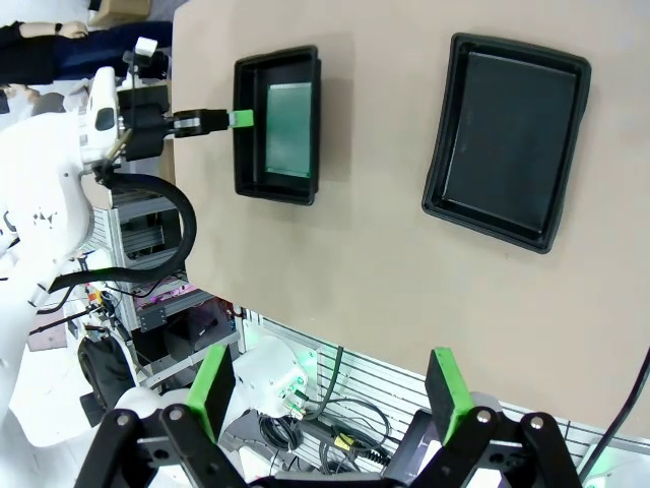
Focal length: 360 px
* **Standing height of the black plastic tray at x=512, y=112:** 3 centimeters
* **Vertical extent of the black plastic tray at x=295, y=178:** 5 centimeters
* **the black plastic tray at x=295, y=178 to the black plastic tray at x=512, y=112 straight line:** 28 centimeters
